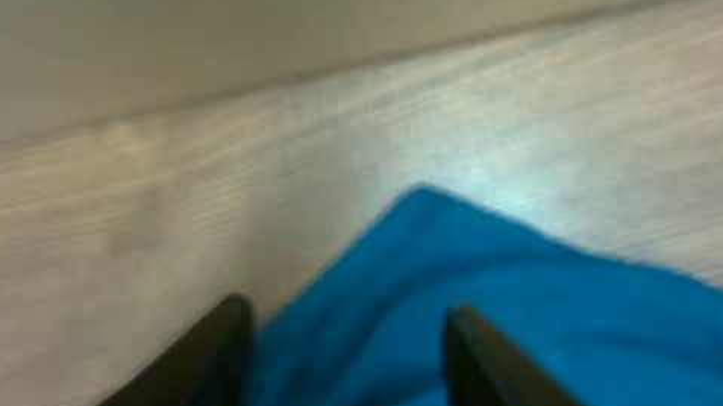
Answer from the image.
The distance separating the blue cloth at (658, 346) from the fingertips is 23.1 centimeters.
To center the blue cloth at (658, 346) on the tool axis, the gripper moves 15.7 centimeters to the right and 13.0 centimeters down.
